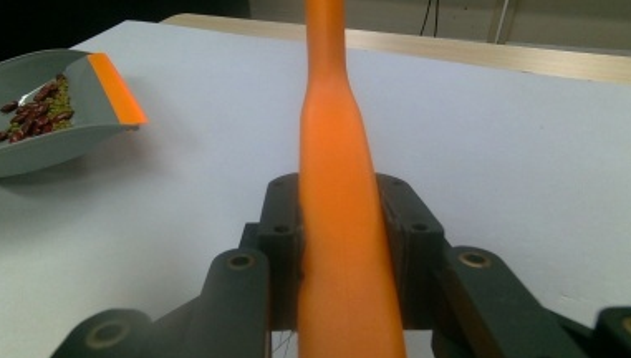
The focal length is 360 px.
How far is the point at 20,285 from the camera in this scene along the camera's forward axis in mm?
198

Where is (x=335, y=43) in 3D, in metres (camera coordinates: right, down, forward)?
(0.009, -0.060, 0.161)

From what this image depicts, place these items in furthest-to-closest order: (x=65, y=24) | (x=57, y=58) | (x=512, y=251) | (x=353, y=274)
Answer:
(x=65, y=24)
(x=57, y=58)
(x=512, y=251)
(x=353, y=274)

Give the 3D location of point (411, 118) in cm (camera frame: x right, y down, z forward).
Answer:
(7.5, -4.8, 28.7)

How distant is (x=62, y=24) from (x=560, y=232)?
1055 mm

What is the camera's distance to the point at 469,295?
6.0cm

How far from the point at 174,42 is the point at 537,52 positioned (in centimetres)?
42.6

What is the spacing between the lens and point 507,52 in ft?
1.309

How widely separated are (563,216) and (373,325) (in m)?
0.185

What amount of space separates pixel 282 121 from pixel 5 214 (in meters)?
0.212

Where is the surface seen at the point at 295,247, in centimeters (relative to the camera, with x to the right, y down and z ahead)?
(-0.4, 1.5, 7.8)

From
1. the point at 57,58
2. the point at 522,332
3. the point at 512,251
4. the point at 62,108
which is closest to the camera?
the point at 522,332

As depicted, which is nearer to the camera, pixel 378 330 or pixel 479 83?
pixel 378 330

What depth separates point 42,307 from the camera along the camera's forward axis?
0.187 m

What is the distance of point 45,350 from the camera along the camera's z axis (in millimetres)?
169

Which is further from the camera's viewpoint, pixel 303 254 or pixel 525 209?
pixel 525 209

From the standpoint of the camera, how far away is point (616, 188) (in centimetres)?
21.7

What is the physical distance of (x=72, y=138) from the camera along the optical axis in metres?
0.236

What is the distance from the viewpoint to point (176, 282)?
0.192m

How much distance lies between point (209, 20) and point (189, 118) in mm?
330

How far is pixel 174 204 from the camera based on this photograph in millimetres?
237

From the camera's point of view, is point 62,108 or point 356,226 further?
point 62,108

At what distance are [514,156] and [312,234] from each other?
208 mm
